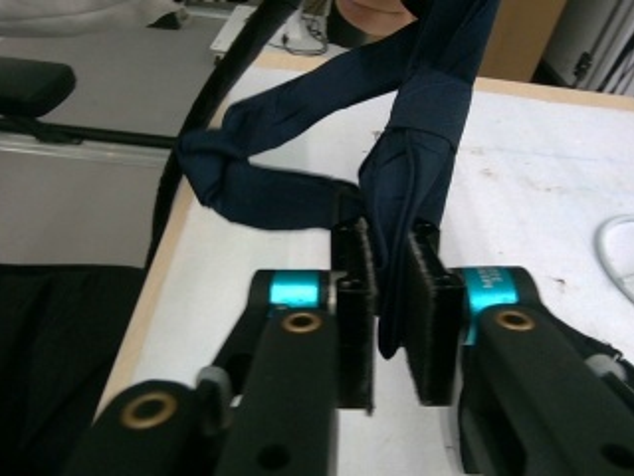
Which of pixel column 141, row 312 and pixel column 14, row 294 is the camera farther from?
Pixel column 14, row 294.
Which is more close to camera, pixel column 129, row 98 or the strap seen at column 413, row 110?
The strap seen at column 413, row 110.
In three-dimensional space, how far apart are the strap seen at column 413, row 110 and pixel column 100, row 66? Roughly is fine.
Around 1.99 metres.
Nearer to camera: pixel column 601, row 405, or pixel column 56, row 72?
Pixel column 601, row 405.
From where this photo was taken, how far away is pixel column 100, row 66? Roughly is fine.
Around 1.76 metres.
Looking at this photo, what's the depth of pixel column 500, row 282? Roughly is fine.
Around 0.08 metres.
